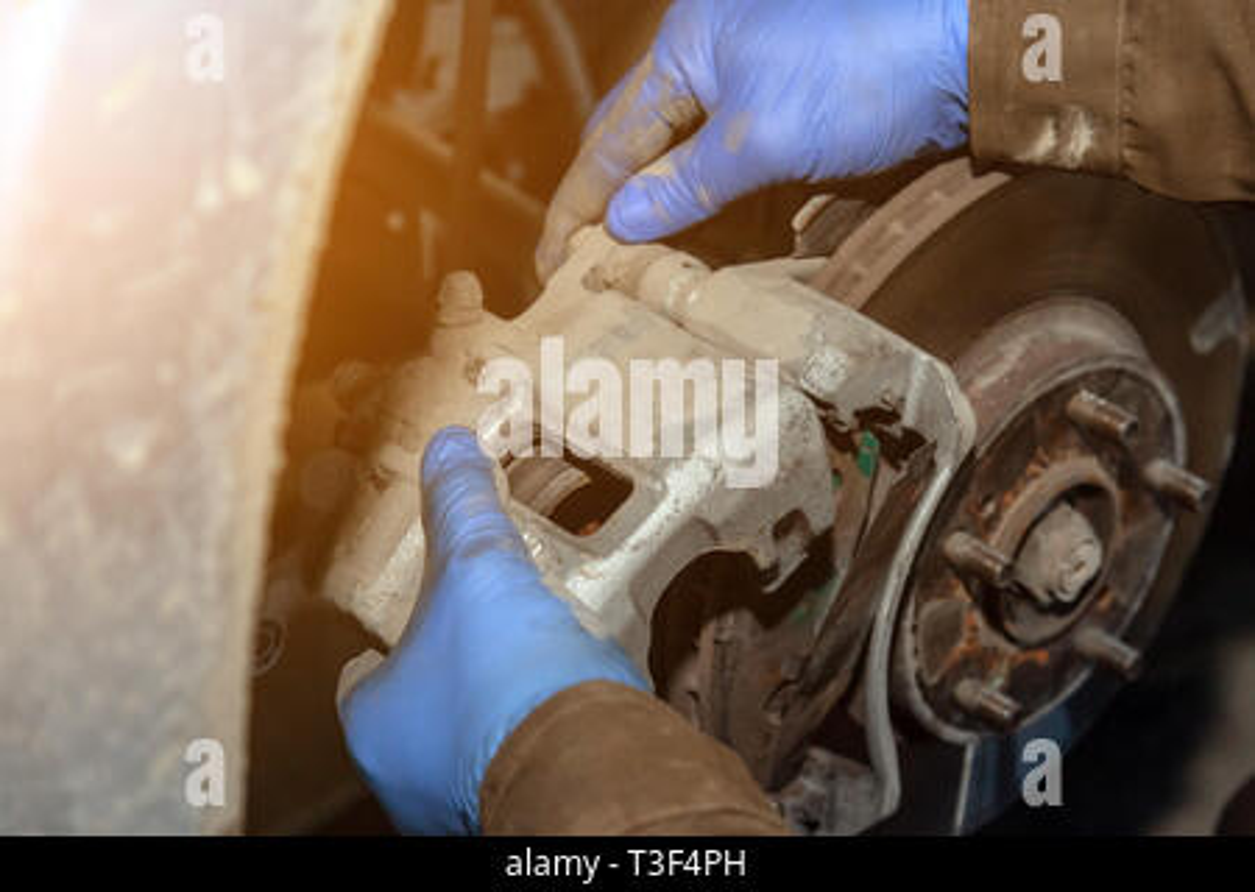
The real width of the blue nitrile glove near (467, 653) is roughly 117mm.
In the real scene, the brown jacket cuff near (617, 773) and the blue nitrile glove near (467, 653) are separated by 107mm, point to point.
